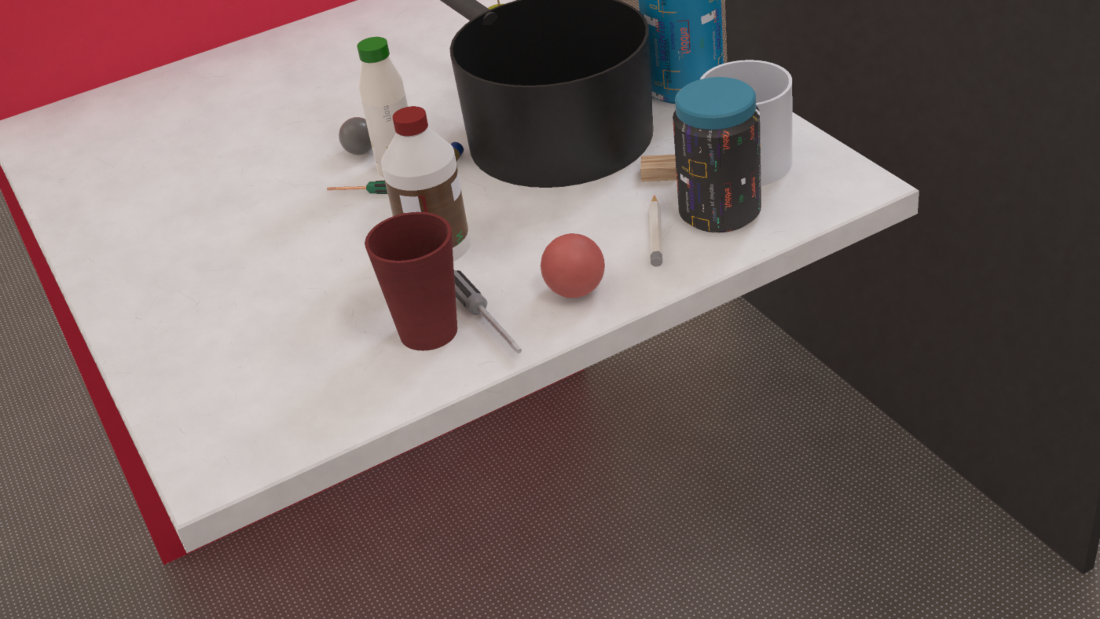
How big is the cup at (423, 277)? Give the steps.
Physical size ≈ 11.7 cm
Edges: (399, 214), (448, 343)
Size in pixels = √((448 − 399)² + (343 − 214)²) = 138 px
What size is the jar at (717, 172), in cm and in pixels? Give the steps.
Physical size ≈ 14.0 cm
Edges: (714, 77), (720, 231)
Size in pixels = √((720 − 714)² + (231 − 77)²) = 154 px
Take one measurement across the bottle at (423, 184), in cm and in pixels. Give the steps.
Physical size ≈ 6.6 cm
Edges: (387, 192), (459, 178)
Size in pixels = √((459 − 387)² + (192 − 178)²) = 73 px
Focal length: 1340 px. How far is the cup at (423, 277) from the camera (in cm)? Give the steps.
Distance from the camera = focal length × physical size ÷ size in pixels = 1340 × 11.7 ÷ 138 = 113.6 cm
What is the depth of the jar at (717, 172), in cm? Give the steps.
Distance from the camera = focal length × physical size ÷ size in pixels = 1340 × 14.0 ÷ 154 = 121.8 cm
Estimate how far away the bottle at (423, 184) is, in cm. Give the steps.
Distance from the camera = focal length × physical size ÷ size in pixels = 1340 × 6.6 ÷ 73 = 121.2 cm
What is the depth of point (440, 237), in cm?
113.7
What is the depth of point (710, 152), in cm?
118.1
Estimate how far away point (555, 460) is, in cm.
212.5
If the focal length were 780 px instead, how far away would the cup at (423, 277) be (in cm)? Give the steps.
Distance from the camera = focal length × physical size ÷ size in pixels = 780 × 11.7 ÷ 138 = 66.1 cm
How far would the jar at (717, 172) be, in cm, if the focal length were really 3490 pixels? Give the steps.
Distance from the camera = focal length × physical size ÷ size in pixels = 3490 × 14.0 ÷ 154 = 317.3 cm
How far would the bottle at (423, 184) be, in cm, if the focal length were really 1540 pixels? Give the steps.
Distance from the camera = focal length × physical size ÷ size in pixels = 1540 × 6.6 ÷ 73 = 139.2 cm
